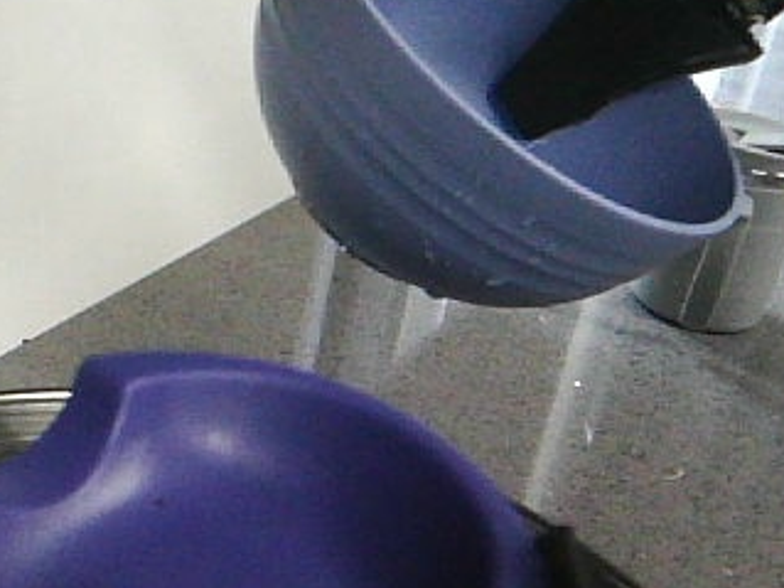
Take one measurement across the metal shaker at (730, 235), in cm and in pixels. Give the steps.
Physical span ≈ 13.9 cm
Endpoints: (686, 328), (783, 126)
Apparent span = sqrt((783 - 686)^2 + (328 - 126)^2) = 224 px
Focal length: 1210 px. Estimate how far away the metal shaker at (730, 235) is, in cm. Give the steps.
Depth = focal length * physical span / apparent span = 1210 * 13.9 / 224 = 75.1 cm
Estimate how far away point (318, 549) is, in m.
0.110
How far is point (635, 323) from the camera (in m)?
0.775
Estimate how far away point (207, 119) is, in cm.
73.5
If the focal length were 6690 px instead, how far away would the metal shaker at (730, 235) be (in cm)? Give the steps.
Depth = focal length * physical span / apparent span = 6690 * 13.9 / 224 = 415.1 cm
